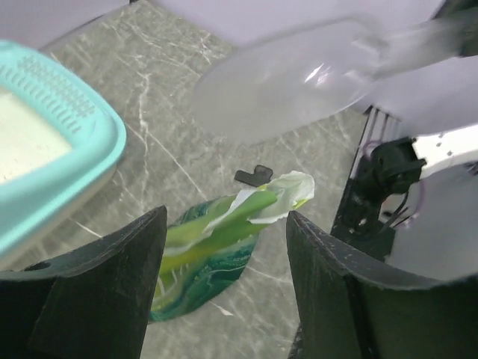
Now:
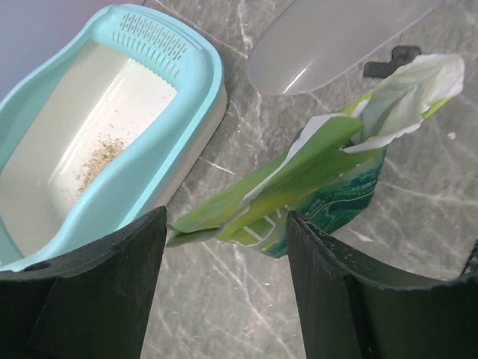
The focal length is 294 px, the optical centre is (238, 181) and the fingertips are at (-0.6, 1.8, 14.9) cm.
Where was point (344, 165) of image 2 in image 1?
[244, 233]
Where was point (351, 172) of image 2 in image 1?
[241, 242]
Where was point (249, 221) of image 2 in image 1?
[166, 269]
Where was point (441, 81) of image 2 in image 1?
[302, 189]
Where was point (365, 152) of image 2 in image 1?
[260, 225]
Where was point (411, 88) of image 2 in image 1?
[280, 191]
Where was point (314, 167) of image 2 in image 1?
[230, 227]
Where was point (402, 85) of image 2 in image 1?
[276, 188]
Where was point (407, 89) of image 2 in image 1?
[277, 191]
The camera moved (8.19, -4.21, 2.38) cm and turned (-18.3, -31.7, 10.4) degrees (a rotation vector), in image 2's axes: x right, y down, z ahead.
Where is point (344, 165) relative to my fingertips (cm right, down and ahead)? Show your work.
Same point in image 1: (244, 233)
Lens distortion: small
Without the rotation = (244, 233) rotated by (18.3, 31.7, -10.4) degrees = (430, 117)
Parallax in x = 430 - 344 = 86 px
Pixels from centre = 430 - 238 = 192 px
Depth = (focal length × move right - pixels from centre × move ahead) / parallax = (294 × 8.19 - 192 × 2.38) / 86 = (2407.86 - 456.96) / 86 = 1950.9 / 86 = 22.7 cm
Right of the camera = (x - centre x) × depth / focal length = (344 - 238) × 22.7 / 294 = 8.2 cm
Down from the camera = (y - centre y) × depth / focal length = (165 - 181) × 22.7 / 294 = -1.2 cm
From the fingertips = (right, down, depth) - fingertips = (8.2, -1.2, 22.7) - (-0.6, 1.8, 14.9) = (8.8, -3.0, 7.8) cm
Would the fingertips close on that exact spot? no
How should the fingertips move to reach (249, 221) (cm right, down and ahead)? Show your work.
Same point in image 1: (166, 269)
Lens distortion: small
Without the rotation = (166, 269) rotated by (18.3, 31.7, -10.4) degrees = (342, 168)
Parallax in x = 342 - 249 = 93 px
Pixels from centre = 342 - 238 = 104 px
Depth = (focal length × move right - pixels from centre × move ahead) / parallax = (294 × 8.19 - 104 × 2.38) / 93 = (2407.86 - 247.52) / 93 = 2160.34 / 93 = 23.2 cm
Right of the camera = (x - centre x) × depth / focal length = (249 - 238) × 23.2 / 294 = 0.9 cm
Down from the camera = (y - centre y) × depth / focal length = (221 - 181) × 23.2 / 294 = 3.2 cm
From the fingertips = (right, down, depth) - fingertips = (0.9, 3.2, 23.2) - (-0.6, 1.8, 14.9) = (1.5, 1.4, 8.3) cm
Would the fingertips close on that exact spot? no
